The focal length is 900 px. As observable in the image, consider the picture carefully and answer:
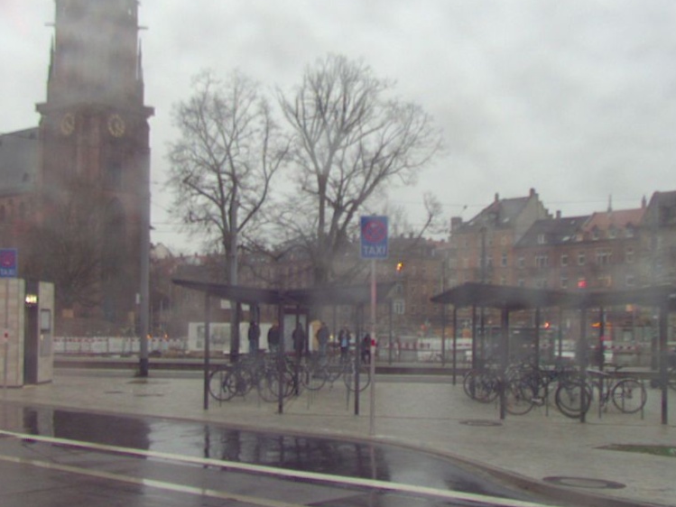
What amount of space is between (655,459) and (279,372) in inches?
411

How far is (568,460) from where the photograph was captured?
37.3 ft

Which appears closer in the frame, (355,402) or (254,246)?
(355,402)

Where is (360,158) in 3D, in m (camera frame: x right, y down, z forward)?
(1.57, -7.16, 70.99)

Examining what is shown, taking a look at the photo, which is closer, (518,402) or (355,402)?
(518,402)

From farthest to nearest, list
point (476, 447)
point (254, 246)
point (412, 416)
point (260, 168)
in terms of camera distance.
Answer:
point (260, 168) > point (254, 246) > point (412, 416) > point (476, 447)

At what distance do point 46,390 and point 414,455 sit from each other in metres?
15.4

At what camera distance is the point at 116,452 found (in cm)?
1137

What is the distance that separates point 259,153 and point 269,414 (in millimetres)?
52063

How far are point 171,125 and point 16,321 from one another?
44167mm

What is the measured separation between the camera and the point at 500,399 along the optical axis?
722 inches

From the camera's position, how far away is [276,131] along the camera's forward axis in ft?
235

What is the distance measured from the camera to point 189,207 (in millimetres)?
62267

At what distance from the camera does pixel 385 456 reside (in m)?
11.3

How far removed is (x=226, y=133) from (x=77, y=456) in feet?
182

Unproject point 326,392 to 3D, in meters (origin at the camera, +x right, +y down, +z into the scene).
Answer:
(-0.35, 3.54, 23.38)

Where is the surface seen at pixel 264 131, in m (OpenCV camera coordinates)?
(-5.60, -8.85, 67.67)

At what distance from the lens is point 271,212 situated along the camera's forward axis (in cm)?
6508

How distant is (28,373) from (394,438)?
46.1 feet

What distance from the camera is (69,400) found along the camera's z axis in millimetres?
19329

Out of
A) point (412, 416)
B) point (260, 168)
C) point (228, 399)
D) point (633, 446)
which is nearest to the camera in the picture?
point (633, 446)

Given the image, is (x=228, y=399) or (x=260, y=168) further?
(x=260, y=168)

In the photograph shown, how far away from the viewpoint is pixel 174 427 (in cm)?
1414
